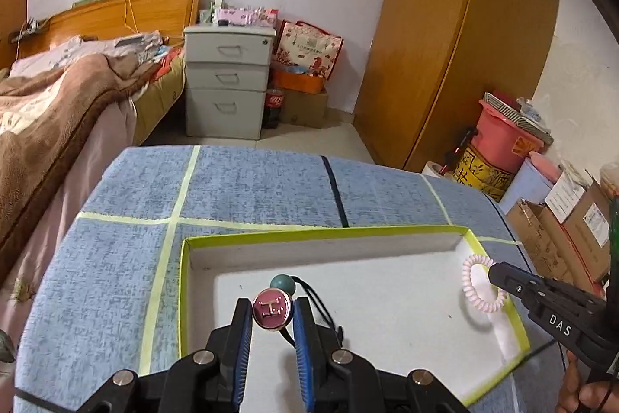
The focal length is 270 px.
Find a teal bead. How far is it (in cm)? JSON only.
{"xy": [280, 282], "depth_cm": 13.5}
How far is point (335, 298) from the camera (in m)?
0.191
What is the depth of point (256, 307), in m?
0.127
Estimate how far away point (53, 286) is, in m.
0.156
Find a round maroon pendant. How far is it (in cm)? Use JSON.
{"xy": [271, 303], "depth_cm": 12.7}
